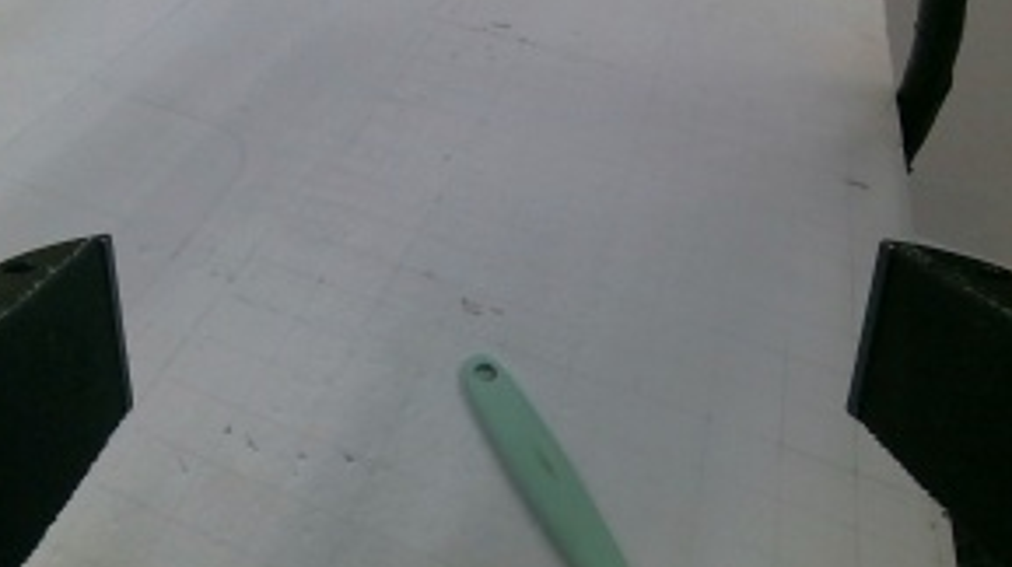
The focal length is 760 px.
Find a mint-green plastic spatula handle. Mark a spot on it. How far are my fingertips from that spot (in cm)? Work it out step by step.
Where the fingertips would meet: pixel (478, 276), depth: about 11.4 cm
Mint-green plastic spatula handle: pixel (534, 460), depth: about 23.5 cm
Forward = object depth - fingertip depth = 23.5 - 11.4 = 12.1 cm
Right of the fingertips: about 2.7 cm
Down from the fingertips: about 6.5 cm
Straight-line distance = sqrt(forward^2 + right^2 + down^2) = sqrt(12.1^2 + 2.7^2 + 6.5^2) = 14.0 cm
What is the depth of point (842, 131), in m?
0.375
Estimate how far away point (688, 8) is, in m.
0.452
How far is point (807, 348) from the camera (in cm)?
27.9
